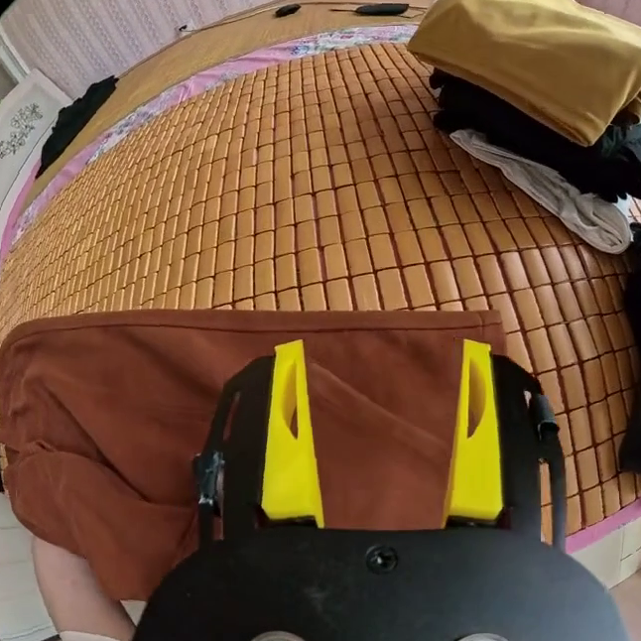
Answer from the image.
1. does the spot at pixel (251, 315) exceed 4 in in distance from the camera
Answer in JSON.
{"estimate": true}
2. Depth of the spot at pixel (332, 290) from the viewer (inches)? Answer in JSON.
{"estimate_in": 9.8}
3. If you measured straight from the spot at pixel (591, 410) to the spot at pixel (592, 320) with a ruler, what would you get (inches)? Answer in JSON.
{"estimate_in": 3.4}
4. Report the depth value at the spot at pixel (621, 377). Measure in inches. Answer in JSON.
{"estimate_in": 6.0}
5. So how far away from us is the spot at pixel (256, 304) in this picture (inches)? Answer in JSON.
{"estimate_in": 10.6}
6. Based on this photo, what's the distance between the spot at pixel (600, 451) and the spot at pixel (332, 290) (inches)? Answer in JSON.
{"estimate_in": 11.4}
7. Any idea how far the spot at pixel (251, 315) is from the spot at pixel (256, 304) (inches)? Answer in JSON.
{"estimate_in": 0.5}
